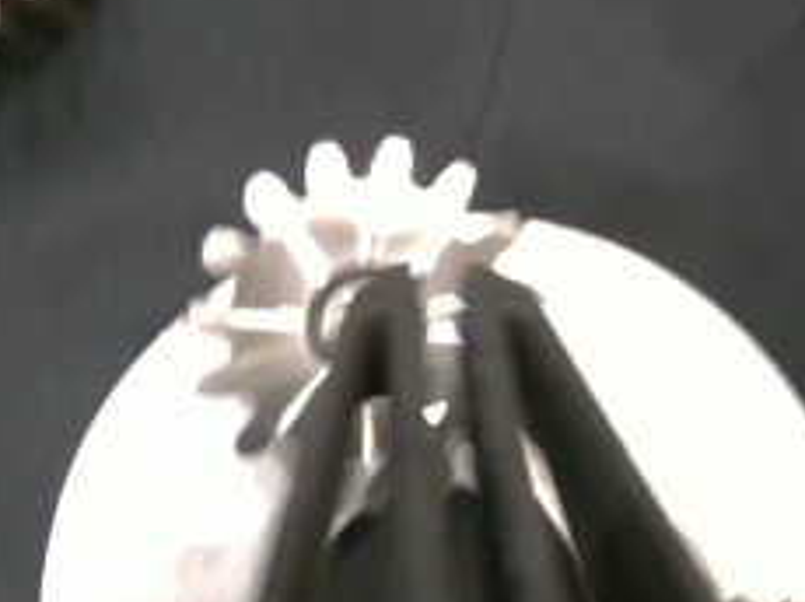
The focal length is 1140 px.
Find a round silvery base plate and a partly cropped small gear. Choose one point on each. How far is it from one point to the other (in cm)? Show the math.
Round silvery base plate: pixel (169, 502), depth ≈ 19.2 cm
Partly cropped small gear: pixel (365, 225), depth ≈ 15.5 cm
Gap in the image plane ≈ 5.3 cm
Depth gap = 19.2 − 15.5 = 3.7 cm
Straight-line distance = √(gap in the image plane² + depth gap²) = √(5.3² + 3.7²) = 6.5 cm
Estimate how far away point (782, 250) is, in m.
0.197
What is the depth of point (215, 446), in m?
0.191
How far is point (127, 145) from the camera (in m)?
0.201
